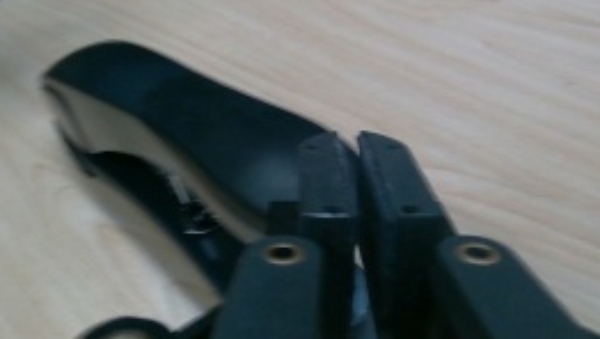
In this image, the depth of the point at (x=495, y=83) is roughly 27.6 centimetres.
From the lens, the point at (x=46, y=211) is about 26.3 centimetres away.
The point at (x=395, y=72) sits 29.6 centimetres from the camera.
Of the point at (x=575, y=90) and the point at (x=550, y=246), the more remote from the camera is the point at (x=575, y=90).
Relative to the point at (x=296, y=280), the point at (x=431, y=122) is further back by 19.9 centimetres.
